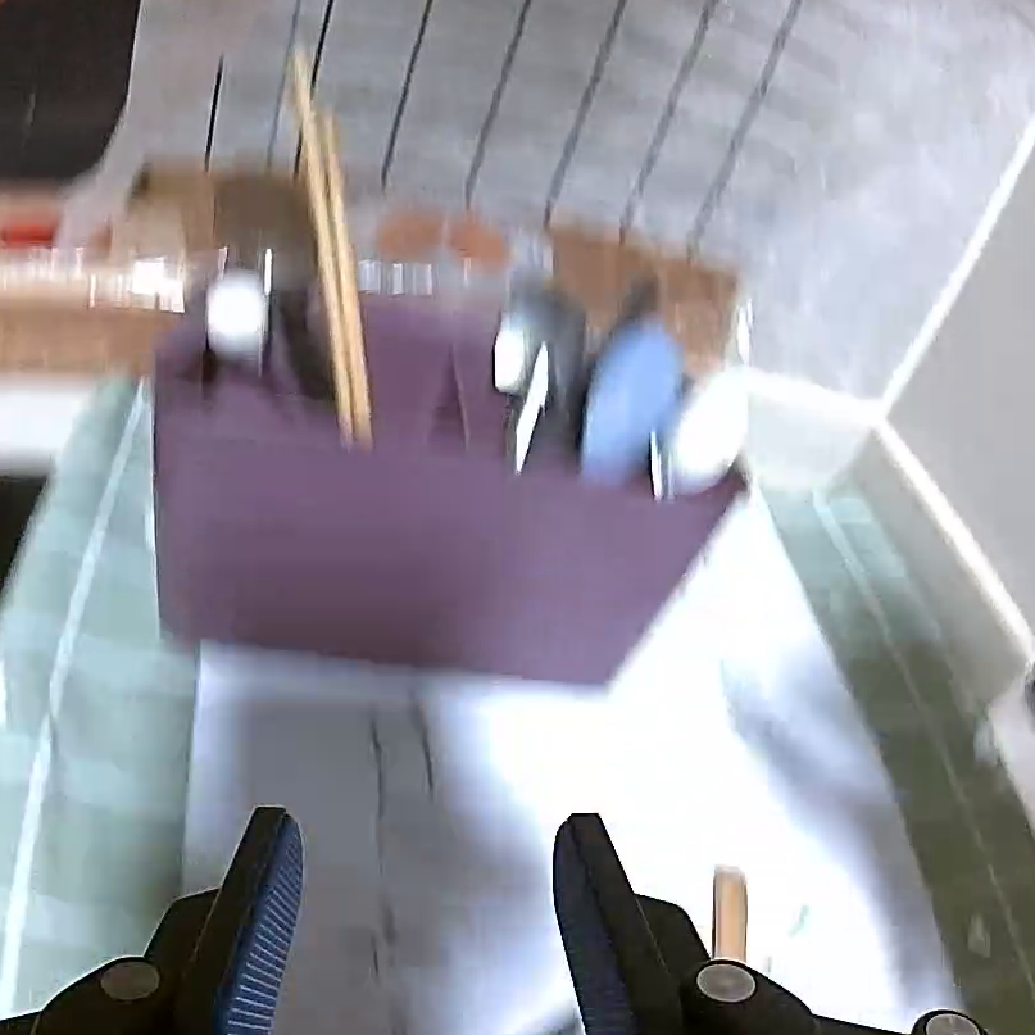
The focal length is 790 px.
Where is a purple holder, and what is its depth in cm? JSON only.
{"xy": [402, 552], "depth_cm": 24.5}
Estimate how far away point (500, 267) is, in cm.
36.1
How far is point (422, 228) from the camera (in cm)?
34.2
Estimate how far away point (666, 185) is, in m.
0.332
